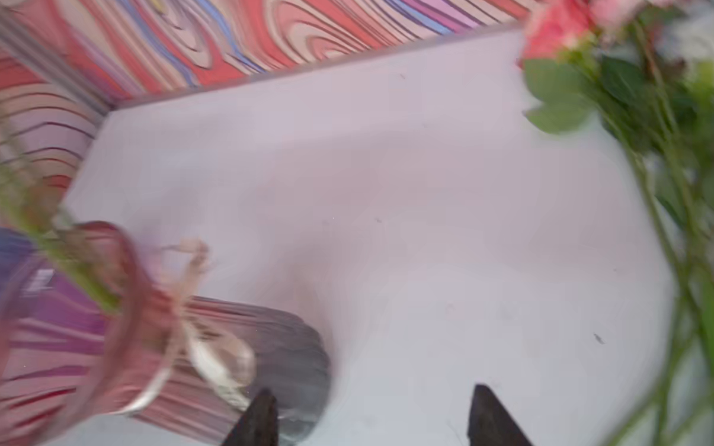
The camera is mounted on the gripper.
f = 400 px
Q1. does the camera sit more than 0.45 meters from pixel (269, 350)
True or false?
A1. false

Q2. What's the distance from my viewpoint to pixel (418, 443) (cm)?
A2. 31.1

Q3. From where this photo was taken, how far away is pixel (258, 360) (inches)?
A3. 10.2

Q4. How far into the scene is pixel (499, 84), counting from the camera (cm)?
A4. 41.0

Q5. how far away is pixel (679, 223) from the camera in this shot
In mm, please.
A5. 290

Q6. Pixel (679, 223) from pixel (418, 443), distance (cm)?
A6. 24.7

